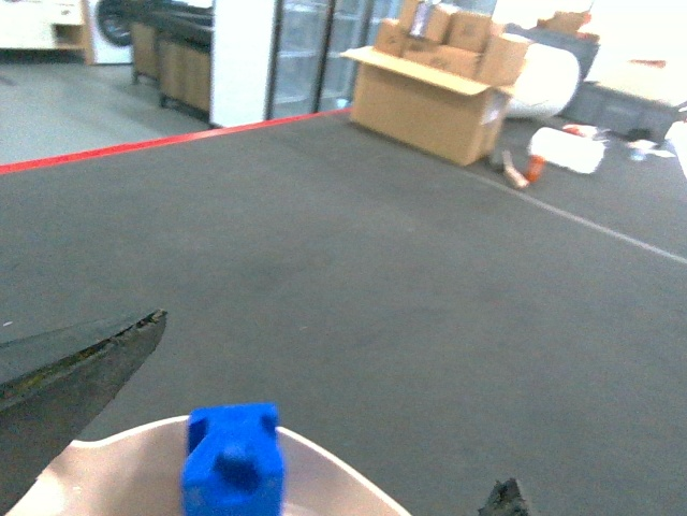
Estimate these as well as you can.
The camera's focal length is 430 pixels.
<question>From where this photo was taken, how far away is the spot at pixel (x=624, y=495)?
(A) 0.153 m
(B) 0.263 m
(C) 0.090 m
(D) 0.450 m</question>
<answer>D</answer>
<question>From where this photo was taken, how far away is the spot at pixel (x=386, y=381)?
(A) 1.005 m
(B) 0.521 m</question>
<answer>B</answer>
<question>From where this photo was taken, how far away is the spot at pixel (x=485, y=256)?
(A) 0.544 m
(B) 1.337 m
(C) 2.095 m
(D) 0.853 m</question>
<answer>D</answer>
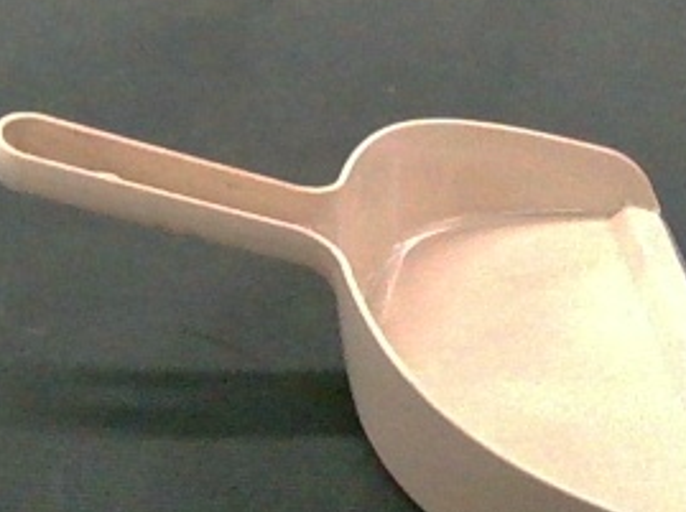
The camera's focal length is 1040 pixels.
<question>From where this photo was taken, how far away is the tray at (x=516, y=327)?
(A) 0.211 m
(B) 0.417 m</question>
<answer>B</answer>
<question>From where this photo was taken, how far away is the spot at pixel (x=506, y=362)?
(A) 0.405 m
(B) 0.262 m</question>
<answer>A</answer>
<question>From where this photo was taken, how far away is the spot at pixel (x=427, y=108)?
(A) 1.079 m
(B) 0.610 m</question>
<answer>B</answer>
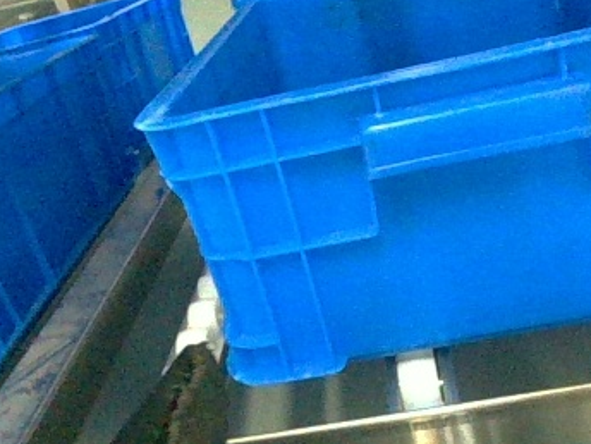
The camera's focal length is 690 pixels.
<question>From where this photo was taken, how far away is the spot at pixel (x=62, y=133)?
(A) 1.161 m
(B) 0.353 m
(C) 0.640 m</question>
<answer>C</answer>
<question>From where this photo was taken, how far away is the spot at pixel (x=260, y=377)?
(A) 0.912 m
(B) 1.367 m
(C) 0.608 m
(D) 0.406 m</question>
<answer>D</answer>
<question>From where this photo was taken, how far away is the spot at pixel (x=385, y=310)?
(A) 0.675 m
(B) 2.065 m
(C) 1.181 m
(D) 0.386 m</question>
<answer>D</answer>
